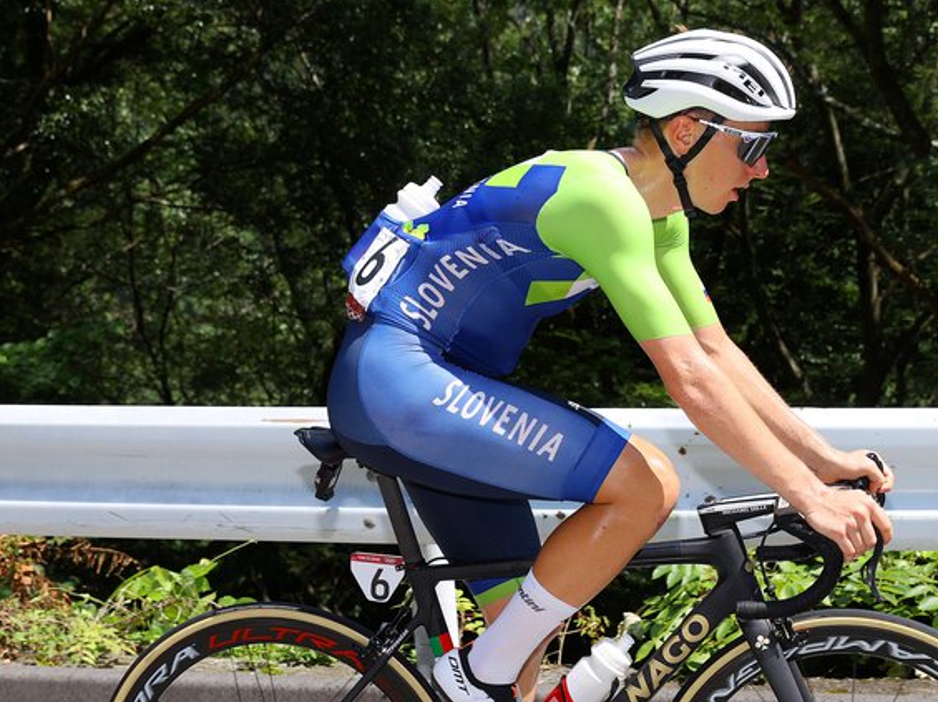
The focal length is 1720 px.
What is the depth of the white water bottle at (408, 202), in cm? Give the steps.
Edges: (382, 214), (442, 184)
Physical size ≈ 14.0 cm
Size in pixels = √((442 − 382)² + (214 − 184)²) = 67 px
Depth = focal length × physical size / size in pixels = 1720 × 14.0 / 67 = 359.4 cm
